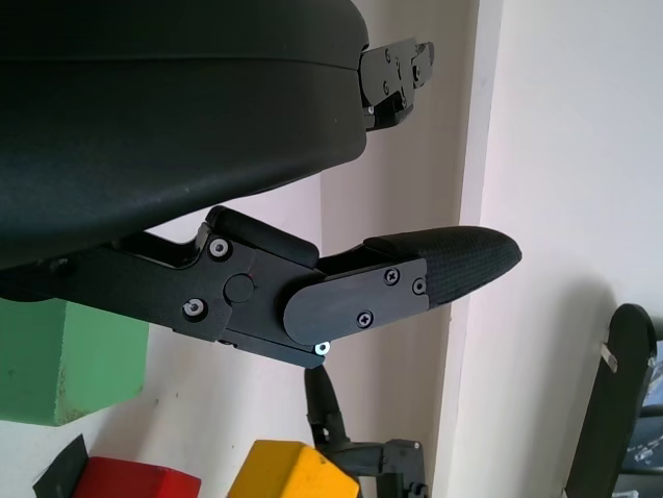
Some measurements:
How far does the camera sit from the spot at (531, 264)? I need it in centimeters.
roughly 41.6 centimeters
Is the spot at (568, 31) further back in the scene than the spot at (530, 371)? Answer yes or no.
no
Depth reading at the spot at (178, 479)? I need it in centimeters.
roughly 14.7 centimeters
What's the camera depth reading for the spot at (583, 198)? I need it in centimeters.
roughly 39.3 centimeters
Find the distance between the spot at (590, 450) and the camera. I need it in centimeters.
roughly 43.8 centimeters
